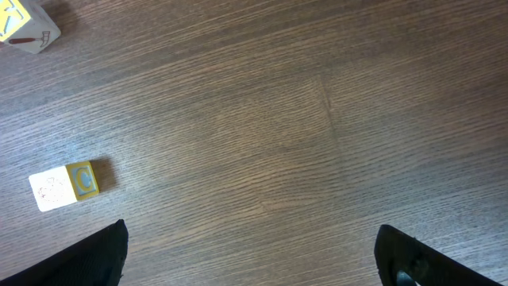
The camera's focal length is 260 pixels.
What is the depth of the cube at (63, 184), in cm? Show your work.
True size: about 2.9 cm
Endpoints: (58, 167), (69, 203)
Size in pixels = sqrt((69 - 58)^2 + (203 - 167)^2) = 38 px
Distance = focal length * true size / size in pixels = 260 * 2.9 / 38 = 19.8 cm
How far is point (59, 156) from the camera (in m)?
0.22
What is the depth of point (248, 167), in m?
0.22
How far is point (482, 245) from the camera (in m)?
0.22
